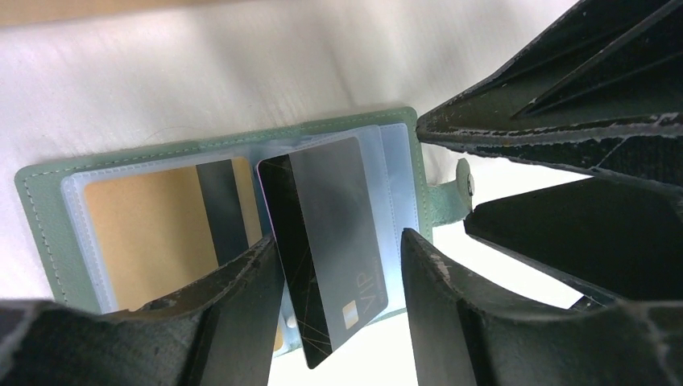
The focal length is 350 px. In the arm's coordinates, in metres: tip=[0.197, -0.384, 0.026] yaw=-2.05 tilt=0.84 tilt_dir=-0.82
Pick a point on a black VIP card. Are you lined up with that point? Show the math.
Black VIP card: at (314, 184)
Going straight down, the gripper lands at: (342, 237)
Offset right in the image ≈ -0.015 m
Offset up in the image ≈ 0.024 m
Image right, in the arm's axes = (cos(yaw), sin(yaw)) = (cos(-2.05), sin(-2.05)) = (-0.461, -0.887)
Image up, in the arm's axes = (-sin(yaw), cos(yaw)) = (0.887, -0.461)
Move = offset right * image right + offset up * image up = -0.015 * (-0.461, -0.887) + 0.024 * (0.887, -0.461) = (0.028, 0.002) m
New position = tip + move = (0.197, -0.384) + (0.028, 0.002) = (0.225, -0.382) m
Distance to move = sqrt(0.028^2 + 0.002^2) = 0.028 m
Lined up (within 0.02 m)? 0.028 >= 0.02, so no
